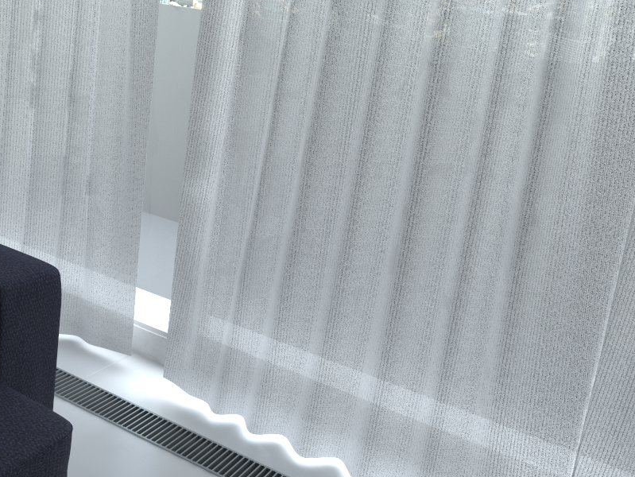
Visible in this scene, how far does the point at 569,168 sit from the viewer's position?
150 centimetres

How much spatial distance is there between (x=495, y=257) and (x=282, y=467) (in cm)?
78

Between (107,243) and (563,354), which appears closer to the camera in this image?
(563,354)

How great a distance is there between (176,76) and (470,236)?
1.02 metres

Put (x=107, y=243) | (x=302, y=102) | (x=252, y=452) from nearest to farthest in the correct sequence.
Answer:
1. (x=302, y=102)
2. (x=252, y=452)
3. (x=107, y=243)

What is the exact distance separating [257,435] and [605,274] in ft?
3.36

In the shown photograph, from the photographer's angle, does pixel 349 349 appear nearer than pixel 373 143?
No

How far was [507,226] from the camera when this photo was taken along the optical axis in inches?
62.2

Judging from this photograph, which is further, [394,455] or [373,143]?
[394,455]

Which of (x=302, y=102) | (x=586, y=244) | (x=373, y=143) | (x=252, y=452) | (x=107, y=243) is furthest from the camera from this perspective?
(x=107, y=243)

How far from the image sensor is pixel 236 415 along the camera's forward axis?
207 centimetres

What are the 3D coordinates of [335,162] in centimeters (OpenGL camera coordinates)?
(5, 19, -173)

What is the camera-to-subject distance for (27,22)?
2.18 meters

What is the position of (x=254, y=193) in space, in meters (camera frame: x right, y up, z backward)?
(-0.17, 0.12, -1.86)

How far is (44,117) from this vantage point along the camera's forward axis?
218cm

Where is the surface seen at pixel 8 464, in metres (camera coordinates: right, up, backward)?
(-0.54, -0.39, -1.26)

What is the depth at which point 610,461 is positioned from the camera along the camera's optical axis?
158 cm

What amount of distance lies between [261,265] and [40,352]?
1.92 ft

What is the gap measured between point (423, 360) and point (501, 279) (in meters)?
0.30

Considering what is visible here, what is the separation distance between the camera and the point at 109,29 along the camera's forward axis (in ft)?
6.56

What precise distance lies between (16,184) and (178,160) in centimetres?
63

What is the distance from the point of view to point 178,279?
2.01m

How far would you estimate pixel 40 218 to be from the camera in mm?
2283
